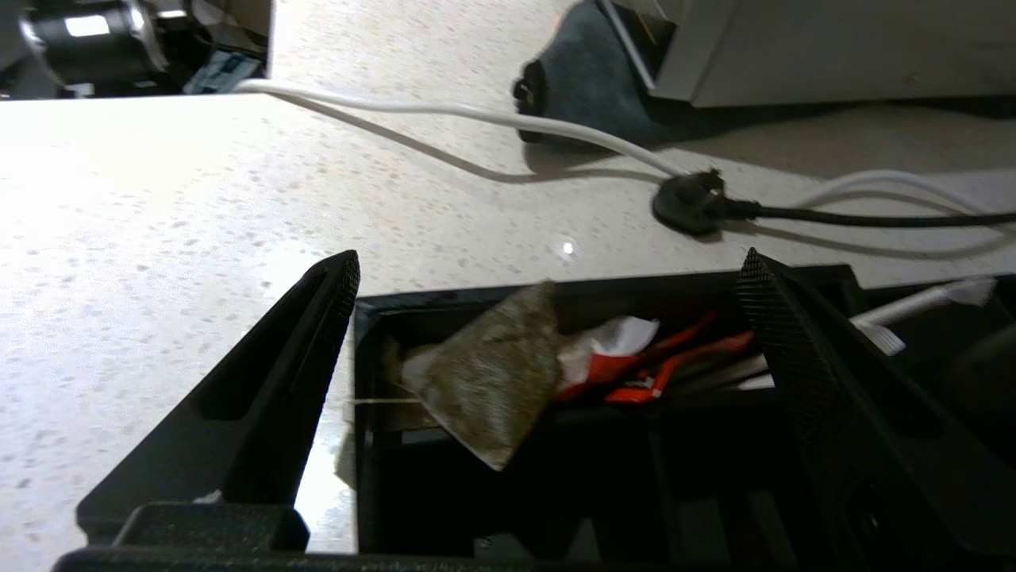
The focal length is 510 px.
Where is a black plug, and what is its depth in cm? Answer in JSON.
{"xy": [689, 201], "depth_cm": 27.8}
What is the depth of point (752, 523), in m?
0.20
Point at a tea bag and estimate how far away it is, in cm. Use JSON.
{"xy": [485, 388], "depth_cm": 12.9}
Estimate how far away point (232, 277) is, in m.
0.24
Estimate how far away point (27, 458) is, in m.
0.19
